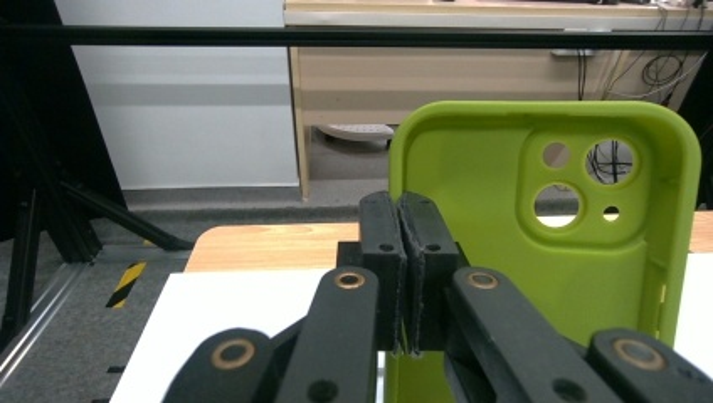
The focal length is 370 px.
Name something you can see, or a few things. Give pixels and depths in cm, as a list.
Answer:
- case (537, 244): 13.1 cm

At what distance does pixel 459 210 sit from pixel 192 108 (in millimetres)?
1346

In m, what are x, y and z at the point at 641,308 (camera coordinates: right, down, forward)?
(0.100, 0.038, 0.126)

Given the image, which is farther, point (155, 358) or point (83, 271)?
point (83, 271)

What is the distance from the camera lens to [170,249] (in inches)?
50.32

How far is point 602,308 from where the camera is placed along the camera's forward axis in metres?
0.130

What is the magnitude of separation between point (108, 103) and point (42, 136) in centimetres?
28.0

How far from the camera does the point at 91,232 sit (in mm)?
1237

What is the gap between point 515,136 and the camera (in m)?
0.121

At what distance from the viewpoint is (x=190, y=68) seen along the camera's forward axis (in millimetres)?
1206

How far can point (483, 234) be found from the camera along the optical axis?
13.2cm

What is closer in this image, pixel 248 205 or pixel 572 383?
pixel 572 383

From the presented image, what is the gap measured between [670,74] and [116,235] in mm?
2162

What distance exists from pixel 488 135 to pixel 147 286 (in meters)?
1.308

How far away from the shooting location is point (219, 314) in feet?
1.011

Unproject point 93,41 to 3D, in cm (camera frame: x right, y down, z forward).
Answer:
(-64.1, -38.8, 87.8)

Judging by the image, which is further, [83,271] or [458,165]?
[83,271]

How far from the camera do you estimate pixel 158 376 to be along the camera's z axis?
26.2cm
